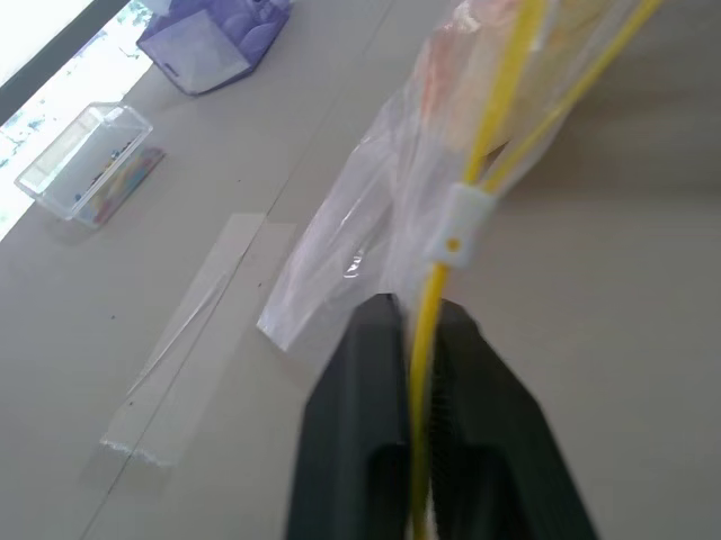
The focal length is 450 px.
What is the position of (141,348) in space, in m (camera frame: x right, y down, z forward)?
(-0.115, 0.040, 0.234)

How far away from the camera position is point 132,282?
28.2 centimetres

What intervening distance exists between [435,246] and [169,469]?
162 mm

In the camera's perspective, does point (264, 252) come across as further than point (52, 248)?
No

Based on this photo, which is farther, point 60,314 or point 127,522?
point 60,314

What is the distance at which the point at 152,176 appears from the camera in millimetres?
366

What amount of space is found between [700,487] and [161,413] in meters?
0.192

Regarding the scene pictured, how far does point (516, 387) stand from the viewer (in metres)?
0.065

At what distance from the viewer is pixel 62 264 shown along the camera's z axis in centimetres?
35.7

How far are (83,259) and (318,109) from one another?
0.217 metres

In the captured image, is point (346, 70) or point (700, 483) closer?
point (700, 483)

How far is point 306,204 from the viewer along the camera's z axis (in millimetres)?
231

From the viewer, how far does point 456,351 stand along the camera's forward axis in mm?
68

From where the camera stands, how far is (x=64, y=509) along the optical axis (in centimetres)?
19.6

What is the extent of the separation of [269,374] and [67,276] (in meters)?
0.254

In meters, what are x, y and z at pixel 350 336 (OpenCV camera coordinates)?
(-0.001, 0.011, 0.073)

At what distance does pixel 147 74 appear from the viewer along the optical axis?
22.32 inches
